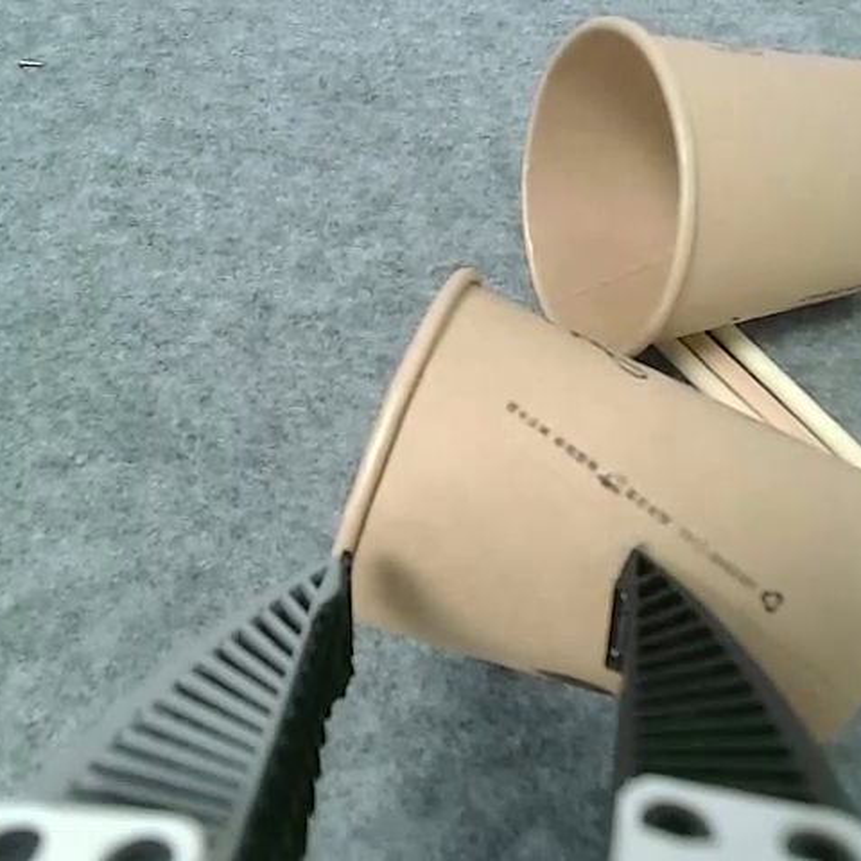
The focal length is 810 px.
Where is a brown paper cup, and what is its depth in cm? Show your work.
Position in the image: (711, 187)
Edge pixels: (729, 322), (774, 53)
Apparent size = √((774 − 729)² + (322 − 53)²) = 273 px
Actual size ≈ 5.5 cm
Depth = focal length × actual size / apparent size = 810 × 5.5 / 273 = 16.3 cm
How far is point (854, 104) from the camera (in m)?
0.168
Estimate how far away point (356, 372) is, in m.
0.209
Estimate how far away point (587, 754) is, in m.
0.161
